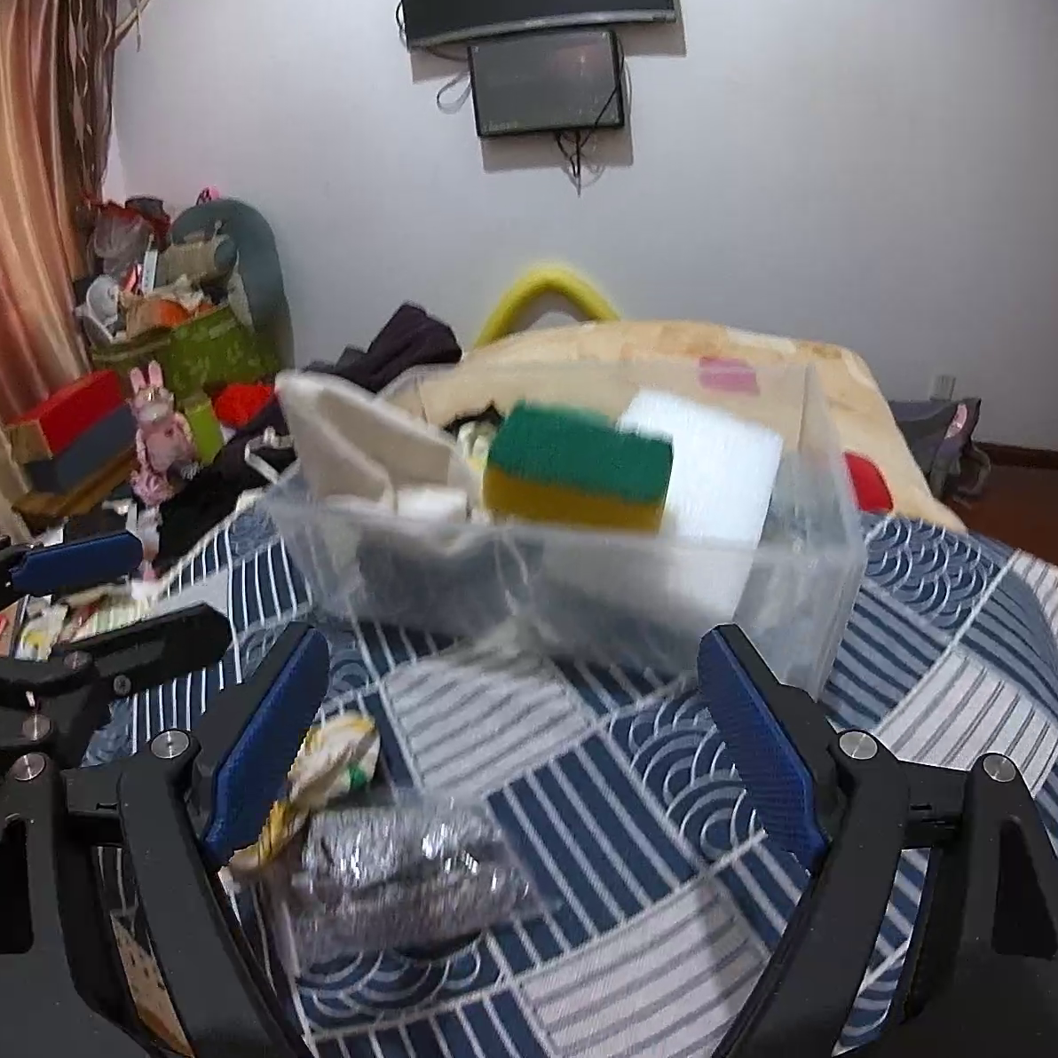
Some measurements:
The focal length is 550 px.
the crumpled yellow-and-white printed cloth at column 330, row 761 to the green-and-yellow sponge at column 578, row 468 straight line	14 cm
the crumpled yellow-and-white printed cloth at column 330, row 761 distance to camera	17 cm
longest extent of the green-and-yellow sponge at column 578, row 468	6 cm
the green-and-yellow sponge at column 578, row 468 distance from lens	19 cm
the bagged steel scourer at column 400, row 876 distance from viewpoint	14 cm
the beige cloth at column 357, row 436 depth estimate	22 cm
